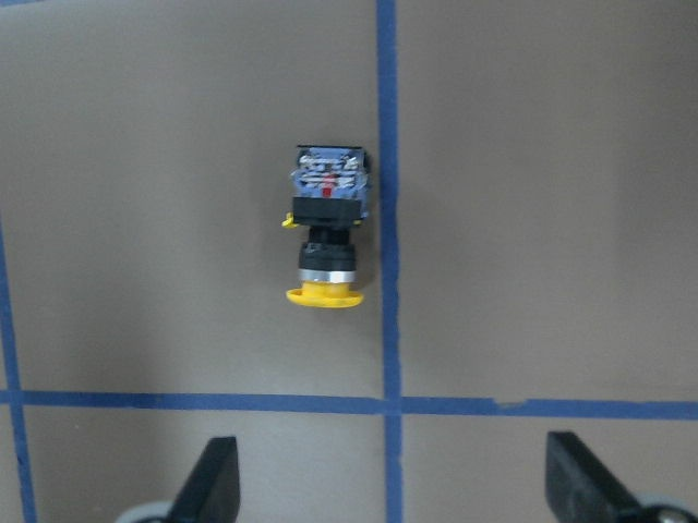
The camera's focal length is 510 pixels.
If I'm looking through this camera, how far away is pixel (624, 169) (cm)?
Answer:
24.1 centimetres
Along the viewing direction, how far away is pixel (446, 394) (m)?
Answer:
0.271 metres
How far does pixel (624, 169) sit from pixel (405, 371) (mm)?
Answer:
148 millimetres
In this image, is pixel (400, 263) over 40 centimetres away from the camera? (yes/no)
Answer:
no
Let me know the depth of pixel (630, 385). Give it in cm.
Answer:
25.4 centimetres
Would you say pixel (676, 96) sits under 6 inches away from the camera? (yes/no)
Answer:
no
